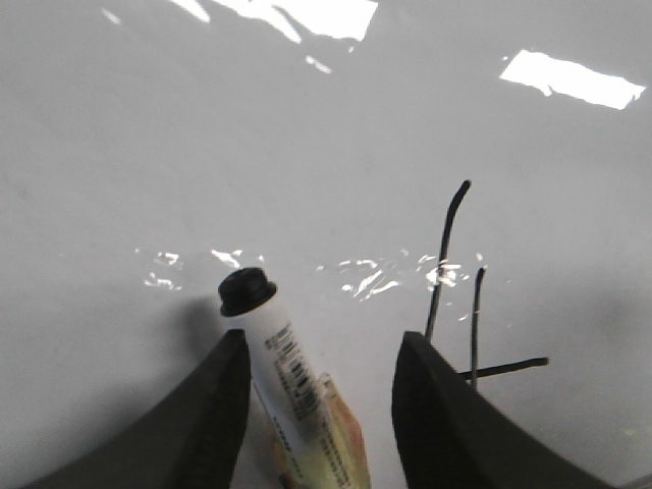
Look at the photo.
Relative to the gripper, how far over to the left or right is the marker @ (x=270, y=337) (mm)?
14 mm left or so.
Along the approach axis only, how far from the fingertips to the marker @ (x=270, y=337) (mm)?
About 13 mm along the axis.
